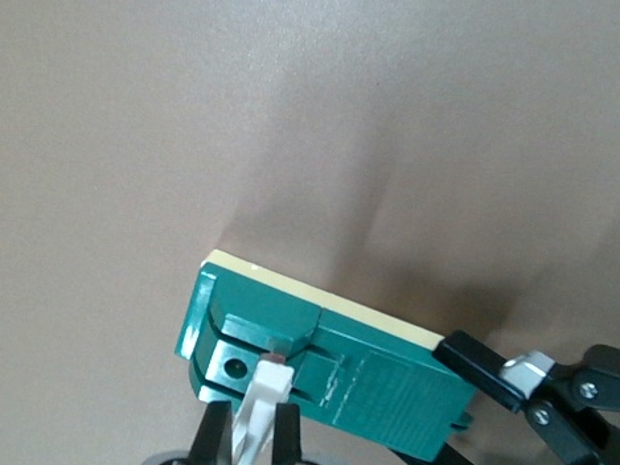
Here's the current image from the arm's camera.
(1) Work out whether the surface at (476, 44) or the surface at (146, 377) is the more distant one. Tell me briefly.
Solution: The surface at (146, 377), I'd say.
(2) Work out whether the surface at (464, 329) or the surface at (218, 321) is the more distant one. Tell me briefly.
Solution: The surface at (464, 329), I'd say.
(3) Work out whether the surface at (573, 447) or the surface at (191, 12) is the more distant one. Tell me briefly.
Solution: The surface at (191, 12), I'd say.
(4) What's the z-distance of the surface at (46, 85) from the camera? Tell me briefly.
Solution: Approximately 0.211 m.
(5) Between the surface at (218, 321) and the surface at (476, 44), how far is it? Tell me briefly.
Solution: Looks like 0.138 m.
